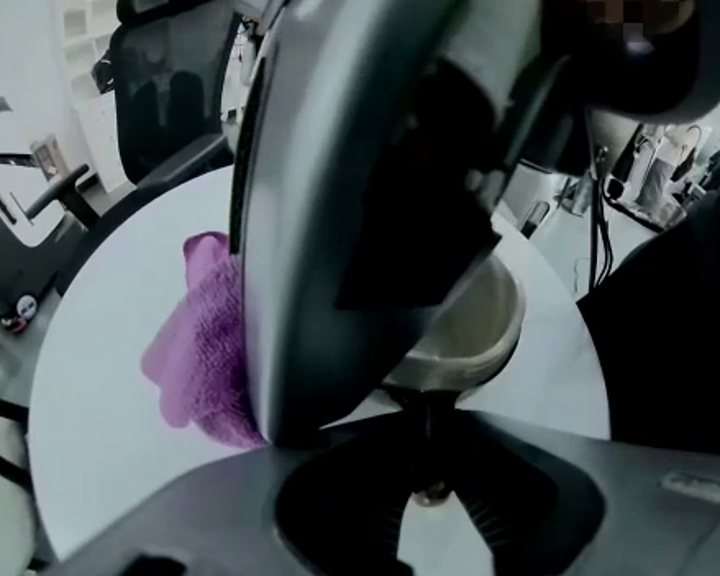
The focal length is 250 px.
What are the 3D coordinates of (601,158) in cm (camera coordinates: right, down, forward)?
(9.8, -5.8, 6.6)

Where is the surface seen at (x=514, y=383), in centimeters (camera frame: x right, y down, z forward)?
(10.4, 6.8, 14.2)

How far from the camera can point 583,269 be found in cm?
137.7

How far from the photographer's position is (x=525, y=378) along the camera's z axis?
143 mm

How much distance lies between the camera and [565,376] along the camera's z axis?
13.9cm

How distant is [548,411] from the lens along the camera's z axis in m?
0.127

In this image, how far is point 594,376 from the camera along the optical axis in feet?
0.440

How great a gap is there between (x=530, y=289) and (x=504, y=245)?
5.7 cm

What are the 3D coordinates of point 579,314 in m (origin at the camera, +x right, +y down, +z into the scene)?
(0.197, 0.024, 0.167)

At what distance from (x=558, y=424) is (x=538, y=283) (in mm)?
128

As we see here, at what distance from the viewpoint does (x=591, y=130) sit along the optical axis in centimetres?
5.5

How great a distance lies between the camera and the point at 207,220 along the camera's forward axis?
248 mm

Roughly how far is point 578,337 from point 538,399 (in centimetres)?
7.5

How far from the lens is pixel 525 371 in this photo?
146mm

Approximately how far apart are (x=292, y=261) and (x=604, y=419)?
0.748 ft

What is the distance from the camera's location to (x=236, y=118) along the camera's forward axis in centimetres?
257.3
